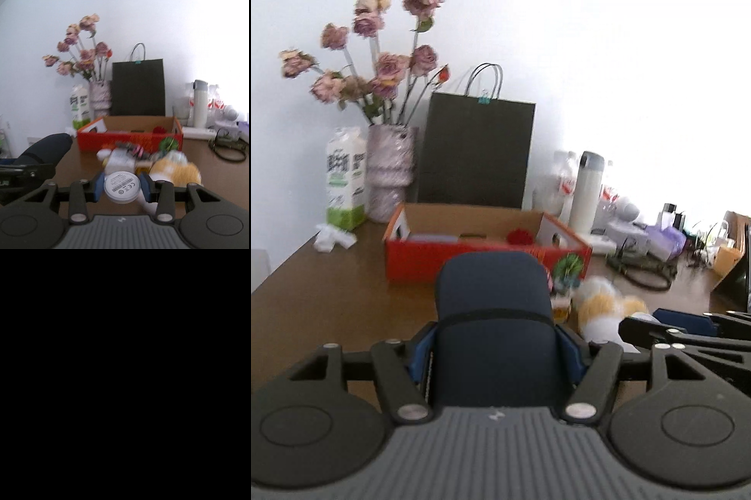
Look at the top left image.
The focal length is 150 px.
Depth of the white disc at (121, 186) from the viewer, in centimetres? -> 11 centimetres.
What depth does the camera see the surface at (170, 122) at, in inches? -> 24 inches.
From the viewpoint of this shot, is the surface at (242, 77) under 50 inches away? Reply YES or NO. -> YES.
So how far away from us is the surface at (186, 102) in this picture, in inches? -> 27 inches.
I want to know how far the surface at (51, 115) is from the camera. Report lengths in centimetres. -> 102 centimetres.
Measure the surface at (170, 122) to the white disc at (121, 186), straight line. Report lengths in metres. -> 0.53 metres.
